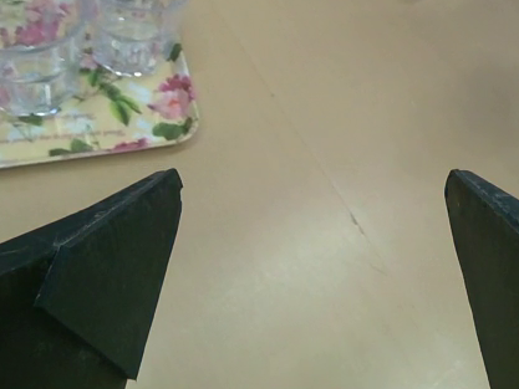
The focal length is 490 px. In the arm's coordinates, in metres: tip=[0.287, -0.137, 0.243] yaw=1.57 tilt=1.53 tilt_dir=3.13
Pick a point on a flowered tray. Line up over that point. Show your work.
Flowered tray: pixel (120, 114)
Where the gripper would land: (211, 343)
Offset right in the image: about -0.097 m
Offset up in the image: about 0.164 m
Image right, in the arm's axes = (cos(yaw), sin(yaw)) = (cos(1.57), sin(1.57)) = (0.001, 1.000)
Image up, in the arm's axes = (-sin(yaw), cos(yaw)) = (-1.000, 0.001)
Move = offset right * image right + offset up * image up = -0.097 * (0.001, 1.000) + 0.164 * (-1.000, 0.001) = (-0.164, -0.097) m
Goal = tip + move = (0.287, -0.137) + (-0.164, -0.097) = (0.123, -0.234) m
Distance to move = sqrt((-0.164)^2 + (-0.097)^2) = 0.191 m
Lined up already (within 0.02 m)? 0.191 >= 0.02, so no
